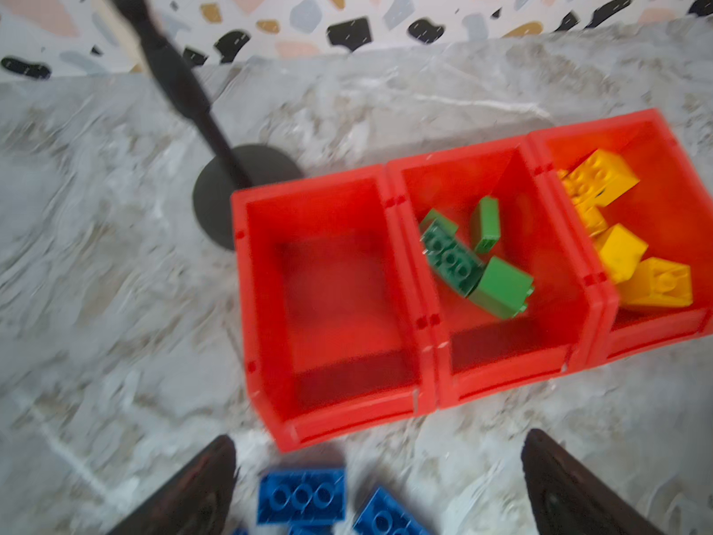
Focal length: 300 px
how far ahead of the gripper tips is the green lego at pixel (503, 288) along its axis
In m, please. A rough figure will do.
0.16 meters

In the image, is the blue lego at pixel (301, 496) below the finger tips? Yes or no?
Yes

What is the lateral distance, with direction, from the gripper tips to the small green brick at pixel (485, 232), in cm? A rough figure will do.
Right 10 centimeters

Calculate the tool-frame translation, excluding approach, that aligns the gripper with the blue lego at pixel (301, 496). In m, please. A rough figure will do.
Left 0.05 meters / down 0.14 meters

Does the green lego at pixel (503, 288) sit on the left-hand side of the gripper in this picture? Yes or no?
No

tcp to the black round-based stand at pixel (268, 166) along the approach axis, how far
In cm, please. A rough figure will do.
27 centimeters

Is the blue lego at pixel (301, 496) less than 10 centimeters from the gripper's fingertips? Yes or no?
No

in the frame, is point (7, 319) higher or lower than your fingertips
Higher

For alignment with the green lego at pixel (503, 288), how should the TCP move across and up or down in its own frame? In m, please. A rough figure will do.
Right 0.11 meters / down 0.03 meters

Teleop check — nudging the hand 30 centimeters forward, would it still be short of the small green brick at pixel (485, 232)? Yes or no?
No

